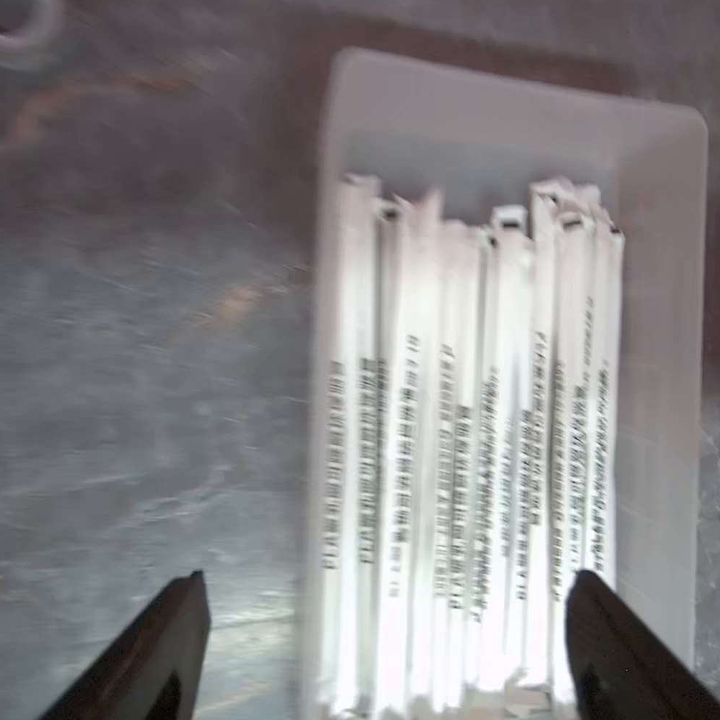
**Question:** In the approach direction, what's the distance between the fingertips and the storage box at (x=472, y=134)?
[1] 1.9 in
[2] 7.7 in
[3] 3.9 in
[4] 15.4 in
**Answer:** 2

**Question:** In which lateral direction, left or right, does the storage box sit relative to the gripper?
[1] left
[2] right
**Answer:** 2

**Question:** Need the vertical delta between the gripper's pointing axis and the storage box in gripper coordinates.
[1] up: 2.2 in
[2] down: 2.2 in
**Answer:** 1

